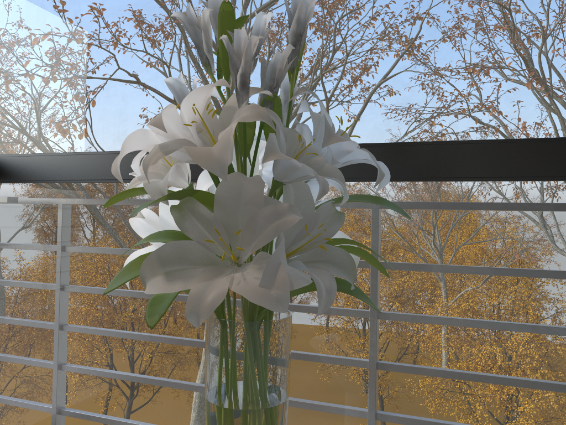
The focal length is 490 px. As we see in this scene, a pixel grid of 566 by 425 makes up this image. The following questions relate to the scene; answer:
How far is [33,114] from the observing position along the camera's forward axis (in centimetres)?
399

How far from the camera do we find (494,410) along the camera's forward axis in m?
26.8

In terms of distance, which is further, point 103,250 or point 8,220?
point 103,250

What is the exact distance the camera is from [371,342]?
469cm

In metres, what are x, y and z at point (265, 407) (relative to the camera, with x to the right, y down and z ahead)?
(-0.03, 0.30, 0.74)

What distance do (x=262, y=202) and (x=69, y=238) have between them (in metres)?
5.83

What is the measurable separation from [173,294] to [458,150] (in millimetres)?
752

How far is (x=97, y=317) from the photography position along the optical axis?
3314cm

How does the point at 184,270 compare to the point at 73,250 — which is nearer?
the point at 184,270

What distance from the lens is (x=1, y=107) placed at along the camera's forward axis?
11.8 metres

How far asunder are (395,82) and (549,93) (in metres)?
9.01

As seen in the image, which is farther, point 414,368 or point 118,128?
point 414,368

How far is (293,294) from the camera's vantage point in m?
0.75

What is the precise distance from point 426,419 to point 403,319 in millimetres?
869

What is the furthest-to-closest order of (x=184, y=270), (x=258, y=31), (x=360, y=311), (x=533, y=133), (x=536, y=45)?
1. (x=536, y=45)
2. (x=360, y=311)
3. (x=533, y=133)
4. (x=258, y=31)
5. (x=184, y=270)

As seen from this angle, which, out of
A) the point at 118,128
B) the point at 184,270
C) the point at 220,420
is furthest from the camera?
the point at 118,128

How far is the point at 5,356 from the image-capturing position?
221 inches

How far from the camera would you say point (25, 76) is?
33.7 feet

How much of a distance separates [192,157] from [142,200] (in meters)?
5.34

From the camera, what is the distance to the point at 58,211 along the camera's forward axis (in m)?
5.96

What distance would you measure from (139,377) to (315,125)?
5.25 metres

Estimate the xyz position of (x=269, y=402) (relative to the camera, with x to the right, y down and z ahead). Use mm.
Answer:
(-21, 294, 743)

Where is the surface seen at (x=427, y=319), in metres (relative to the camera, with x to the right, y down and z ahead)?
(1.32, 1.02, 4.48)
